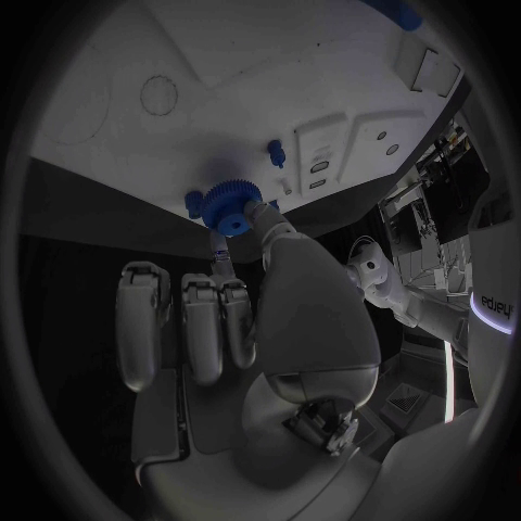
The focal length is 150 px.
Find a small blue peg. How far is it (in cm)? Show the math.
Position in the image: (277, 155)
Edges: (272, 140), (281, 169)
Apparent size = sqrt((281 - 272)^2 + (169 - 140)^2) = 30 px
True size ≈ 2.3 cm
Depth = focal length * true size / apparent size = 150 * 2.3 / 30 = 11.5 cm
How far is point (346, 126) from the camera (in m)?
0.103
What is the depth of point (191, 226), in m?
0.223
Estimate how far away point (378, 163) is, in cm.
16.2
